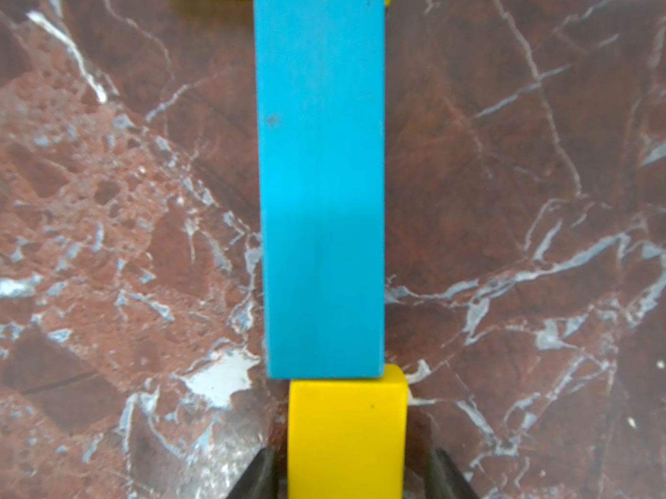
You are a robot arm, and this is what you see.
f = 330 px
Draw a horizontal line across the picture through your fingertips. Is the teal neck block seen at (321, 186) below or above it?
Above.

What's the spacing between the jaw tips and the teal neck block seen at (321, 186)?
0.073m.

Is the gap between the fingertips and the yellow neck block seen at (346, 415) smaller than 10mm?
No.

